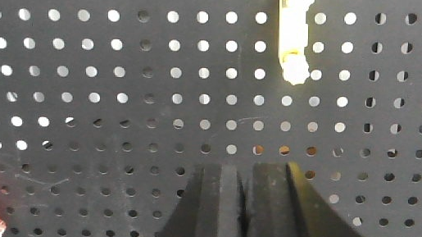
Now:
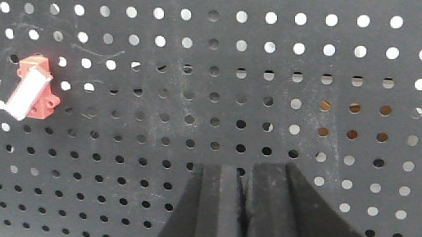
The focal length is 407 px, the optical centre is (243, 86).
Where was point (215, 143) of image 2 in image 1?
out of view
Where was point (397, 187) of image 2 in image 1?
out of view
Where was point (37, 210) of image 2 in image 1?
out of view
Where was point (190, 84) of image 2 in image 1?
[133, 204]
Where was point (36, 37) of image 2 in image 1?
out of view
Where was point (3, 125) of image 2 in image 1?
out of view
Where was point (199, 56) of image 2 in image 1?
[141, 181]
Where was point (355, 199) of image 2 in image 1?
out of view
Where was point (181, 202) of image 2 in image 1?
on the gripper
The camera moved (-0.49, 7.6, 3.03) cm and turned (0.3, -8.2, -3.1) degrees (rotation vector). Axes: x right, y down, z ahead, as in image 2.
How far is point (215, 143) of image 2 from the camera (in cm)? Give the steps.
In image 1: out of view, so can't triangulate
Depth ≈ 25.5 cm
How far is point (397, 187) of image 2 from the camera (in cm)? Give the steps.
In image 1: out of view, so can't triangulate
Depth ≈ 23.6 cm
